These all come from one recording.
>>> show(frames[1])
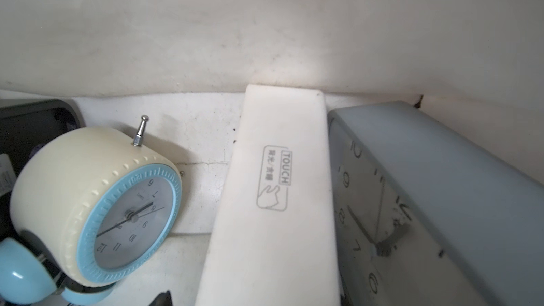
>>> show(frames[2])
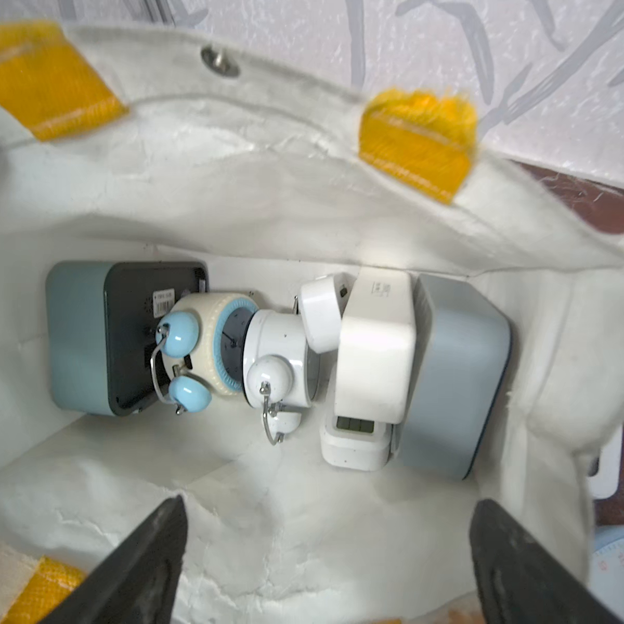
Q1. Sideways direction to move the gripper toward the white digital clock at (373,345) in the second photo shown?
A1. right

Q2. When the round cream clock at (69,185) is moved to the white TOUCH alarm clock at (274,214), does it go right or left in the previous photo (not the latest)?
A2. right

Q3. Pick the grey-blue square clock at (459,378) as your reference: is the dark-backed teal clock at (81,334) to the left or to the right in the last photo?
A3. left

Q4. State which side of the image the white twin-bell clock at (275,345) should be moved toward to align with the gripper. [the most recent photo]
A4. right

